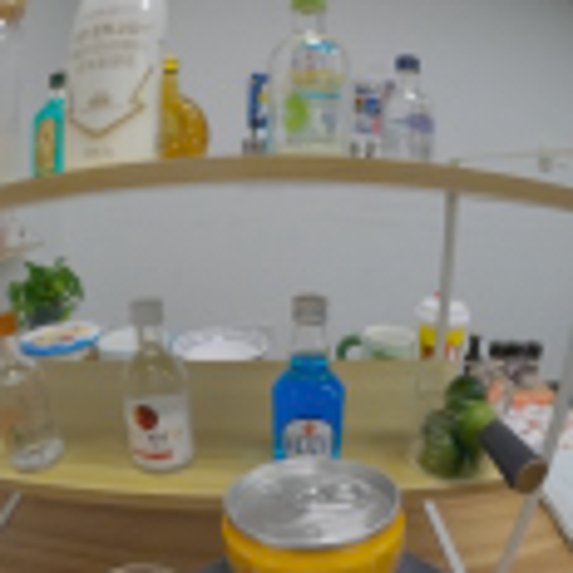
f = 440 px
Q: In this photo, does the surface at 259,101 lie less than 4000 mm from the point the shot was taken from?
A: yes
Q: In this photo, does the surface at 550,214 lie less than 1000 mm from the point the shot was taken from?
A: no
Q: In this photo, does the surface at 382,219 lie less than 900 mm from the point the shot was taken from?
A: no
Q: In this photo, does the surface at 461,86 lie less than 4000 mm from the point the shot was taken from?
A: yes
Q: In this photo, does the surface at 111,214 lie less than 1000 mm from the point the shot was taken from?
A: no
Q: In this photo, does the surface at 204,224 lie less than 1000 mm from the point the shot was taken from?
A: no
